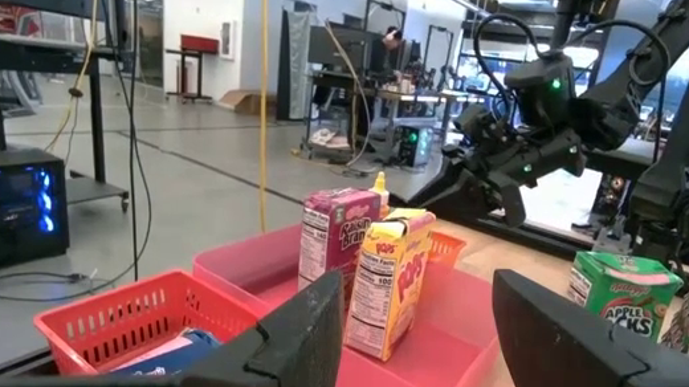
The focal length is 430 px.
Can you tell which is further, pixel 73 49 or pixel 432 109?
pixel 432 109

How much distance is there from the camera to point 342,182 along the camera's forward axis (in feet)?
12.659

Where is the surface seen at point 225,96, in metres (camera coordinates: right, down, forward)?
(-1.621, -1.339, 6.108)

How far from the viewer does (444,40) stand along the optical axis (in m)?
5.253

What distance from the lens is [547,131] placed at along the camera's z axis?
0.475 metres

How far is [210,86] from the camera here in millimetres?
6202

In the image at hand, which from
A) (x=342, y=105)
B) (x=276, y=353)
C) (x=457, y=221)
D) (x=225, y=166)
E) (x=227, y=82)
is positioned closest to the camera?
(x=276, y=353)

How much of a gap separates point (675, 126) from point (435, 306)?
0.443m

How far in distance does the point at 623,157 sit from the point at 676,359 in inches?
44.81

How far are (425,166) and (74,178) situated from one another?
3.383 m

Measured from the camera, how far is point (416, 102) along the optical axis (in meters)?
4.935

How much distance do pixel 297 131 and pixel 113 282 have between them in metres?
3.896

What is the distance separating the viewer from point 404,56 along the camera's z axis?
4.666 metres

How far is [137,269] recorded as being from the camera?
2.043 meters

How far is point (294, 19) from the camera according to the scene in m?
5.503

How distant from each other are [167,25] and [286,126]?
2.233m

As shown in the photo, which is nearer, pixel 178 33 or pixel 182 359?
pixel 182 359

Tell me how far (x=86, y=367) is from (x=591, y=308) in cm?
36.8

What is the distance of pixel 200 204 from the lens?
292.8 cm

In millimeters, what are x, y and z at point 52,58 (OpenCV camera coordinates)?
(-1531, -705, 2386)

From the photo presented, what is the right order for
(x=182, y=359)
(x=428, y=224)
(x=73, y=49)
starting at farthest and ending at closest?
(x=73, y=49), (x=428, y=224), (x=182, y=359)

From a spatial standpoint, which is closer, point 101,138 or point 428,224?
point 428,224

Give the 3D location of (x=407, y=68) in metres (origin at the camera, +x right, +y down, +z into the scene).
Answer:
(0.709, -1.389, 4.786)
